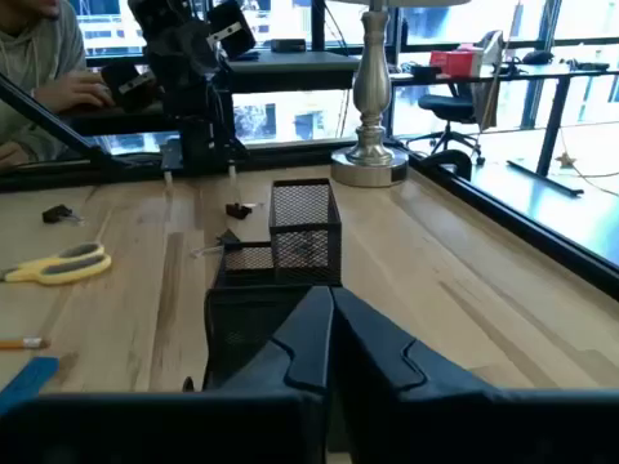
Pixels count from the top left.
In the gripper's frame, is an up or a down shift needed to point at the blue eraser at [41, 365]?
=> It's down in the gripper's frame.
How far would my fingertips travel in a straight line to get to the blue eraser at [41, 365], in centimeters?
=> I estimate 30.2 centimeters.
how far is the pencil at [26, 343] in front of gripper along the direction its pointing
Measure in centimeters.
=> 18.8 centimeters forward.
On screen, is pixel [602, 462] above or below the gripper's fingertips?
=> Pixel [602, 462] appears below the gripper's fingertips in the frame.
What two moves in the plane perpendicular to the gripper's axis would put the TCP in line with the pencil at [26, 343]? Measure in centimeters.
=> Shift 23.0 centimeters to the left and 14.7 centimeters down.
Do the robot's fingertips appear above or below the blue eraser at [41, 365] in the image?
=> The robot's fingertips appear above the blue eraser at [41, 365] in the image.
